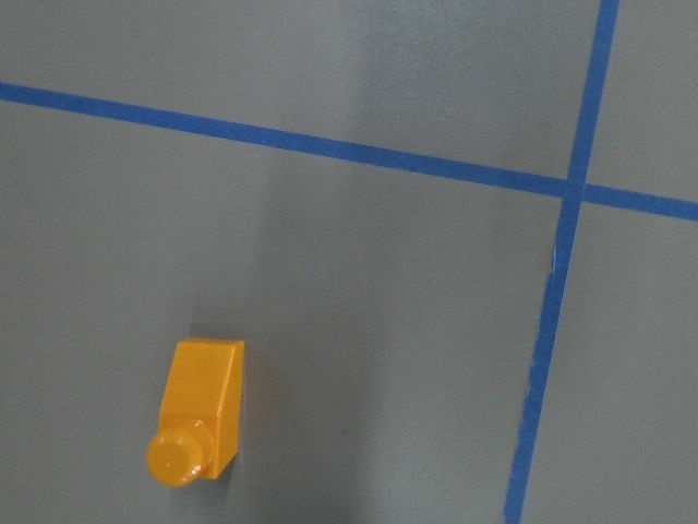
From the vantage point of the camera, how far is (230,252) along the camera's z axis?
0.931ft

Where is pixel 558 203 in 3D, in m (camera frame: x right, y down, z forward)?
(0.114, -0.031, 0.275)

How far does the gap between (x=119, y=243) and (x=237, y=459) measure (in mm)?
139

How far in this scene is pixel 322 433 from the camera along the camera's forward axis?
0.281 metres

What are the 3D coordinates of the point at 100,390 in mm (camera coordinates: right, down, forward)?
(-142, 74, 287)

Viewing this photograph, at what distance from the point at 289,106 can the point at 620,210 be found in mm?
190

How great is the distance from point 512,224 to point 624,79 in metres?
0.099

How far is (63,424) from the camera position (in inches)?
11.34

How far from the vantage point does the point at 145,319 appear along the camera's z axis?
28.6 centimetres

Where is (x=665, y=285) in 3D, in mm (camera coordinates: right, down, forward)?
(171, 14, 272)

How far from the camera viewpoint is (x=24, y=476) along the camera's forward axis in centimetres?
28.9

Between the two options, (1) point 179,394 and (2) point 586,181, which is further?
(2) point 586,181

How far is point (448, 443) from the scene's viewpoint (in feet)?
0.911

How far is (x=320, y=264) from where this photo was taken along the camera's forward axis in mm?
281

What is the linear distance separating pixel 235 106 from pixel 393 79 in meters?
0.090

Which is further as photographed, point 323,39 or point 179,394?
point 323,39

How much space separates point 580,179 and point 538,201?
1.01 inches

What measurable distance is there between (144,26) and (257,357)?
7.81 inches

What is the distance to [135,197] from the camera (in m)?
0.286

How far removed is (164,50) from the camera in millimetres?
286

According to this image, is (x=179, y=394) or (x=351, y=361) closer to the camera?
(x=179, y=394)
